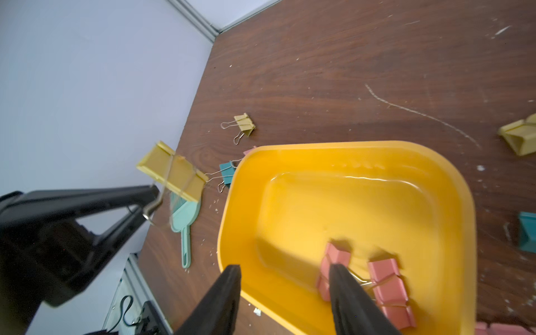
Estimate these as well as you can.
Which way should the wrist camera pan, right or left, to push the teal dustpan at (x=185, y=214) out of the image soonest?
Right
Reading across the image the way English is read, which one comes earlier, the teal dustpan at (x=185, y=214) or the pink clip at (x=333, y=258)?
The teal dustpan
To focus on the pink clip at (x=333, y=258) instead of the teal dustpan at (x=185, y=214), should a photographer set the lens farther or nearer?
Nearer
If a photographer sorted just the pink clip at (x=333, y=258) and the teal dustpan at (x=185, y=214) into near and far layers, would the pink clip at (x=333, y=258) go in the foreground or the background?
The foreground
